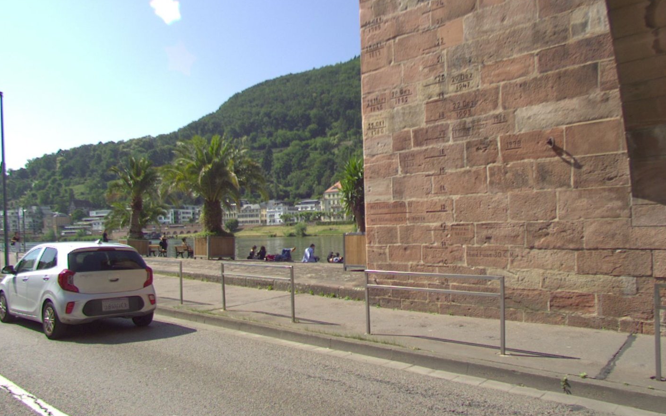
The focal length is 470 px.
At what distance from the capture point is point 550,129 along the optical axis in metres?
6.84

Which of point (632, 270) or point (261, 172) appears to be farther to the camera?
point (261, 172)

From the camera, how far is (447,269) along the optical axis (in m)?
7.81

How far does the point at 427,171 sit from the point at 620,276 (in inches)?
127

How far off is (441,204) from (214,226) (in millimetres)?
14199

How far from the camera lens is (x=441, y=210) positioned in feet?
26.0

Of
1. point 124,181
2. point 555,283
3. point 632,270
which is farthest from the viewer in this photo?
point 124,181

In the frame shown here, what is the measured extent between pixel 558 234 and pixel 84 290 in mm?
6899

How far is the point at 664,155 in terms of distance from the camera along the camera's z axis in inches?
225

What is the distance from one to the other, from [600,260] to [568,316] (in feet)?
2.83

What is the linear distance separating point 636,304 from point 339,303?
17.2 feet

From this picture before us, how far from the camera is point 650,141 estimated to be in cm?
581

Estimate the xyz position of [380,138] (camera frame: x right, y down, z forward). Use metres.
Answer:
(0.86, -1.23, 8.74)

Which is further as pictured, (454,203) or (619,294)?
(454,203)

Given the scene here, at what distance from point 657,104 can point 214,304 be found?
861 cm

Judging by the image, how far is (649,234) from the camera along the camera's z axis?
601cm

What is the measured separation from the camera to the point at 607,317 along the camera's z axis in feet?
20.5

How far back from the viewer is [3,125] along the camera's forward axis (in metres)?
19.6

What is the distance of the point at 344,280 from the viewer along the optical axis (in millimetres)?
11253

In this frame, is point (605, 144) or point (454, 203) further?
point (454, 203)

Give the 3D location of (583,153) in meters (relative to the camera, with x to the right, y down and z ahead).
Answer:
(3.40, -0.72, 6.52)

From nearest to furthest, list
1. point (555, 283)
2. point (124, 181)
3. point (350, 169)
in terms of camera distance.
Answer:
point (555, 283) → point (350, 169) → point (124, 181)

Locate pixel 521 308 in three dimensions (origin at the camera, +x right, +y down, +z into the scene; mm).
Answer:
(2807, 1456, 7001)
